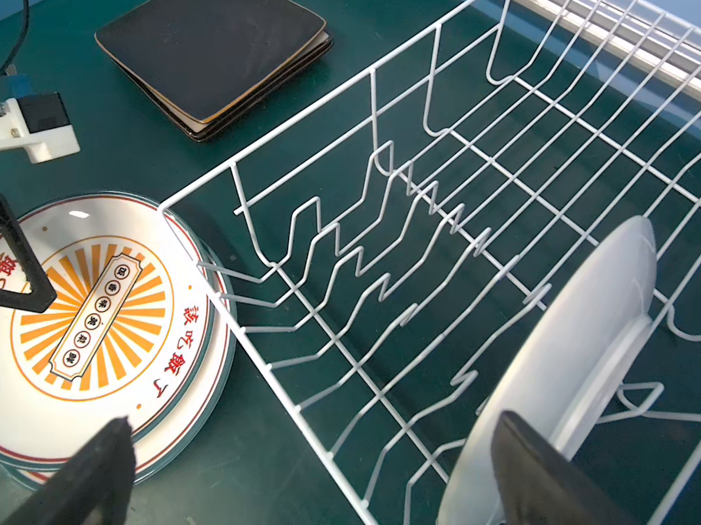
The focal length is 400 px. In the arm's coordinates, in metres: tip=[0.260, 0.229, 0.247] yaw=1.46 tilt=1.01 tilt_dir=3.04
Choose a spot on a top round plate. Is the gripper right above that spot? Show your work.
Top round plate: at (39, 376)
Going straight down, the gripper lands at: (304, 455)
Gap right in the image ≈ -0.209 m
Gap up in the image ≈ 0.051 m
Image right, in the arm's axes = (cos(yaw), sin(yaw)) = (cos(1.46), sin(1.46)) = (0.111, 0.994)
Image up, in the arm's axes = (-sin(yaw), cos(yaw)) = (-0.994, 0.111)
Move = gap right × image right + gap up × image up = -0.209 × (0.111, 0.994) + 0.051 × (-0.994, 0.111) = (-0.074, -0.202) m
Target = tip + move = (0.260, 0.229) + (-0.074, -0.202) = (0.186, 0.027) m
Length of the move = √((-0.074)² + (-0.202)²) = 0.215 m
Lined up (within 0.02 m)? 0.215 ≥ 0.02, so no
